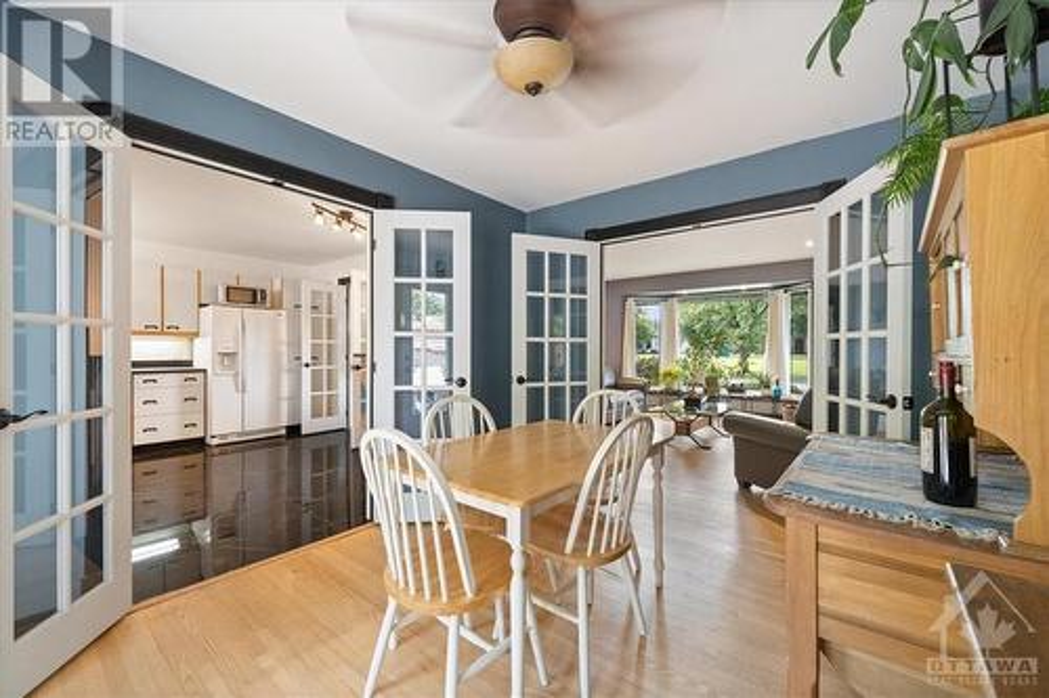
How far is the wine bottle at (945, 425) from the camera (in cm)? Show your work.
Edges: (945, 360), (949, 506)
Physical span: about 30.0 cm
Span in pixels = sqrt((949 - 945)^2 + (506 - 360)^2) = 146 px
Focal length: about 440 px
Depth = focal length * physical span / span in pixels = 440 * 30.0 / 146 = 90.4 cm
